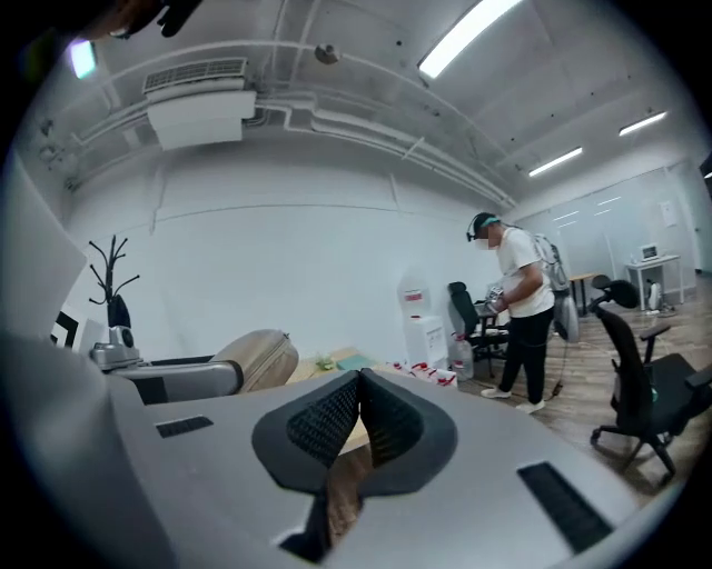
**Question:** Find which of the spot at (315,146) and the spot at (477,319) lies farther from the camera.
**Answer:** spot at (477,319)

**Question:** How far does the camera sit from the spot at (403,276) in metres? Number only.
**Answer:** 1.96

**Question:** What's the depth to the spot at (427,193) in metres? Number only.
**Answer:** 2.45

